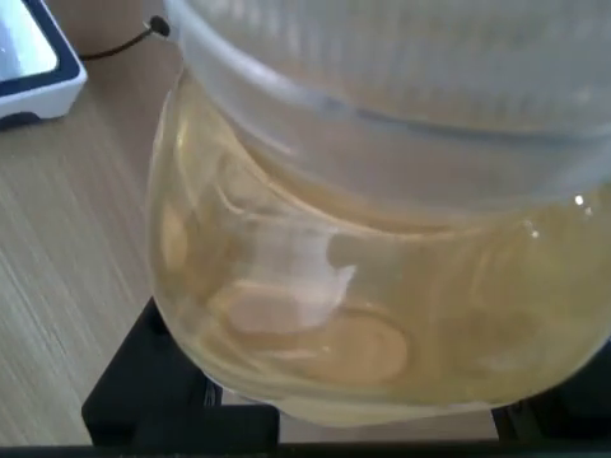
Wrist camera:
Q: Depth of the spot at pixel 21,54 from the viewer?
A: Somewhere near 0.29 m.
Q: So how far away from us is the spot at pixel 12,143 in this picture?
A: Close to 0.33 m.
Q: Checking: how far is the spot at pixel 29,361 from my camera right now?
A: 0.30 m from the camera.
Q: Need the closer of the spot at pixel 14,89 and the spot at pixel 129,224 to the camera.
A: The closer one is the spot at pixel 14,89.
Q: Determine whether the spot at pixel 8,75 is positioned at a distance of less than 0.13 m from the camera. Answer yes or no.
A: no
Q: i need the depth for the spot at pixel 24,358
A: Close to 0.30 m.
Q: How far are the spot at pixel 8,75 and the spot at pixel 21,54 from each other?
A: 0.02 m
